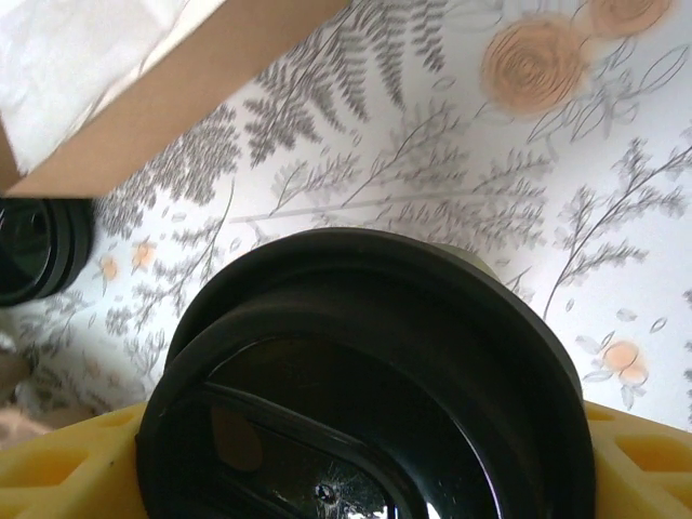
Looking at this photo, what's the depth of the surface at (x=271, y=89)?
1) 213 mm 2) 51 mm 3) 436 mm 4) 104 mm
1) 213 mm

the surface at (x=630, y=63) further from lens than the black lid @ (x=368, y=380)
1) Yes 2) No
1) Yes

Estimate the camera's range to the surface at (x=223, y=455).
1) 179 mm 2) 83 mm 3) 38 mm 4) 18 mm
2) 83 mm

Depth comparison between the surface at (x=236, y=197) and the surface at (x=310, y=355): which is farther?
1) the surface at (x=236, y=197) 2) the surface at (x=310, y=355)
1) the surface at (x=236, y=197)

Report the depth value at the surface at (x=504, y=327).
1) 74 mm 2) 153 mm
1) 74 mm

Estimate the distance between the camera and the surface at (x=648, y=348).
1) 177 mm 2) 389 mm
1) 177 mm

